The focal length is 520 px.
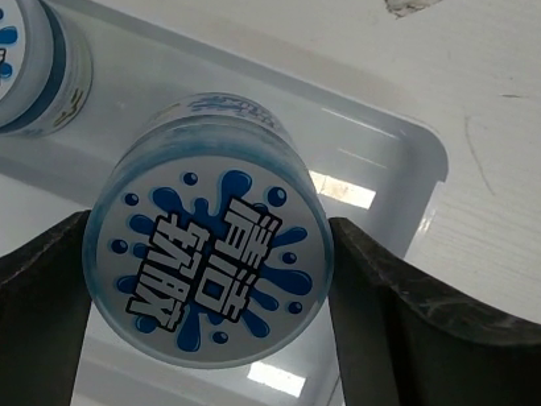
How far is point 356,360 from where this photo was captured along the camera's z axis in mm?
114

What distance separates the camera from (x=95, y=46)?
0.784 ft

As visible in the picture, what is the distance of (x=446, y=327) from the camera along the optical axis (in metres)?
0.074

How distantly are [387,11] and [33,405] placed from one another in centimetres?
22.2

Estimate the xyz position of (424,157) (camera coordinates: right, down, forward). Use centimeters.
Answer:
(6.8, -2.1, 23.5)

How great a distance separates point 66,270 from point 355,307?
0.065 metres

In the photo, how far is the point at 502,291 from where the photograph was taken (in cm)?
26.0

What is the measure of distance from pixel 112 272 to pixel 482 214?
19.1 cm

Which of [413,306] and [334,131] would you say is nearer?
[413,306]

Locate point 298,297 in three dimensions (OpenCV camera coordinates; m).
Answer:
(0.007, 0.024, 0.134)

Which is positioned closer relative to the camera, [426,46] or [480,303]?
[480,303]

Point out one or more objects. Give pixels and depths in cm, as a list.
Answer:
- round blue-white tub (207, 244): 12.7 cm
- white tray (418, 145): 23.6 cm

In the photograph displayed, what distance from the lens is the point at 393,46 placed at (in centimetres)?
24.8

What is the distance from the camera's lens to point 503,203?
0.840 feet

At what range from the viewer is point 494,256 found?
258mm

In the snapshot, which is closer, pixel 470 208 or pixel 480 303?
pixel 480 303

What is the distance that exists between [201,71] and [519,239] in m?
0.172

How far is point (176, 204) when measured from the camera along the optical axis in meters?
0.122
